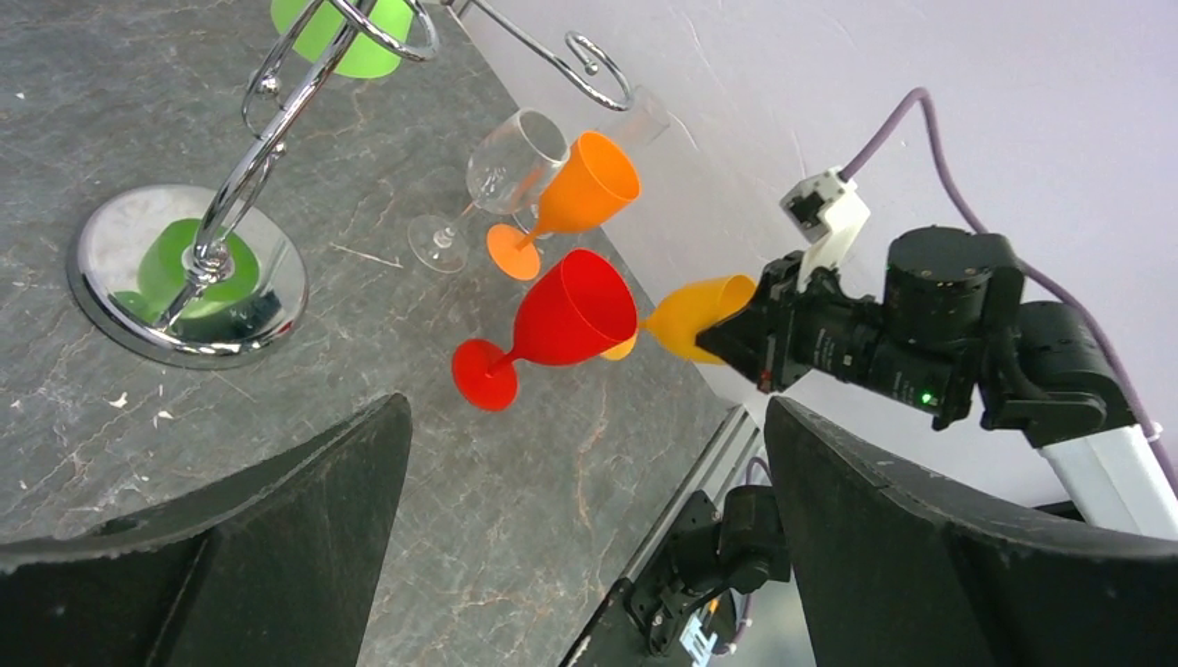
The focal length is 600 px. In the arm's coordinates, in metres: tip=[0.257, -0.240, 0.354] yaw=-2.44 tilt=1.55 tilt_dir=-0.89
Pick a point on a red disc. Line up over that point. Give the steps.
Red disc: at (488, 389)
Going straight down, the gripper lands at: (226, 636)
Offset right in the image: about 0.152 m
Offset up in the image: about 0.236 m
Image right, in the arm's axes = (cos(yaw), sin(yaw)) = (cos(-2.44), sin(-2.44)) = (-0.764, -0.645)
Image up, in the arm's axes = (-sin(yaw), cos(yaw)) = (0.645, -0.764)
Move = offset right * image right + offset up * image up = 0.152 * (-0.764, -0.645) + 0.236 * (0.645, -0.764) = (0.036, -0.278) m
Target = tip + move = (0.257, -0.240) + (0.036, -0.278) = (0.293, -0.518) m
Distance to move = sqrt(0.036^2 + (-0.278)^2) = 0.280 m
Lined up already (within 0.02 m)? 0.280 >= 0.02, so no
